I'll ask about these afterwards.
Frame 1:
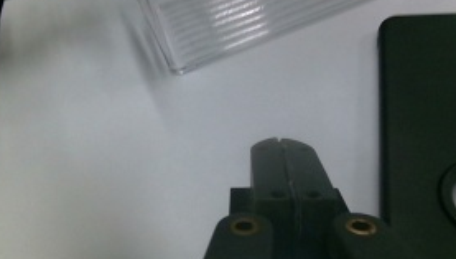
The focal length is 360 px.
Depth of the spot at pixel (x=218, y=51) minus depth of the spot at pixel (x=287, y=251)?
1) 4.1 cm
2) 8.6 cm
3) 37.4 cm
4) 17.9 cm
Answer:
4
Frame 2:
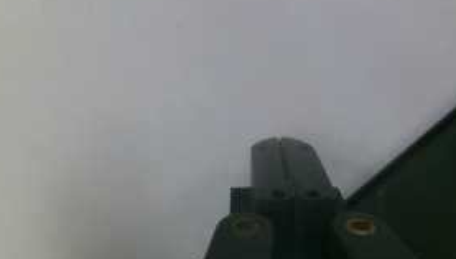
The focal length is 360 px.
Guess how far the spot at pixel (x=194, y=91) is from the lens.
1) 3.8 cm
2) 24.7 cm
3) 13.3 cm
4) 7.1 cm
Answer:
3
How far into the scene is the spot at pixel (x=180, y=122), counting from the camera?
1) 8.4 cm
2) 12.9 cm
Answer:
2
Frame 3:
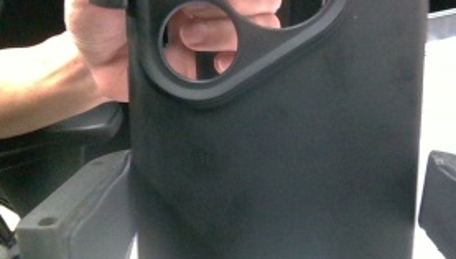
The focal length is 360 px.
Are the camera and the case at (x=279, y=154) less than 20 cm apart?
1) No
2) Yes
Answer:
2
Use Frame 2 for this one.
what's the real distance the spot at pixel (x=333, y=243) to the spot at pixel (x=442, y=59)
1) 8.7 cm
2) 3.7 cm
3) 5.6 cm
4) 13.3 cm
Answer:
1
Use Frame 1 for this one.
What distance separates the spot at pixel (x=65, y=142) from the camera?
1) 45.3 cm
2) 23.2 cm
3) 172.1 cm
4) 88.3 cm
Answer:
2
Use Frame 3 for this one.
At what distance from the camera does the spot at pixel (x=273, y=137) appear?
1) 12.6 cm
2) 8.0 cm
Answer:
2
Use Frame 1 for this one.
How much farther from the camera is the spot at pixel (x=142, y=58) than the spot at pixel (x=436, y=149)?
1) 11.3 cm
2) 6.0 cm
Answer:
1
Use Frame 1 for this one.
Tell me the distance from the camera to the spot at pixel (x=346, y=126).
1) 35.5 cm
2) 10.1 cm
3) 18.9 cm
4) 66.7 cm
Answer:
3
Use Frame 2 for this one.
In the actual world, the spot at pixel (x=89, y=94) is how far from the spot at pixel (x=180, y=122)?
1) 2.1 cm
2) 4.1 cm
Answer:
2
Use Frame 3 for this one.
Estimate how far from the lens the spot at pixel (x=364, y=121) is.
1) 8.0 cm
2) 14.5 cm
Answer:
1
